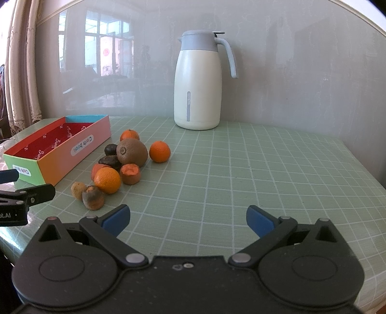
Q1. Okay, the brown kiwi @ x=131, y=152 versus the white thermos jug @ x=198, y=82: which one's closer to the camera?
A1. The brown kiwi.

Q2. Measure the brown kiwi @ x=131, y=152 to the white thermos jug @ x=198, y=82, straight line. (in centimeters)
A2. Roughly 25.2 centimeters.

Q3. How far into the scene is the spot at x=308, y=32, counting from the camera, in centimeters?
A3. Roughly 35.8 centimeters.

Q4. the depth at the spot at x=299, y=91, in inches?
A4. Roughly 18.3 inches.

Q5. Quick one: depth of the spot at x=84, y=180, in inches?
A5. Roughly 10.5 inches.

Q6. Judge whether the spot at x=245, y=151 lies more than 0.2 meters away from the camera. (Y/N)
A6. Y.

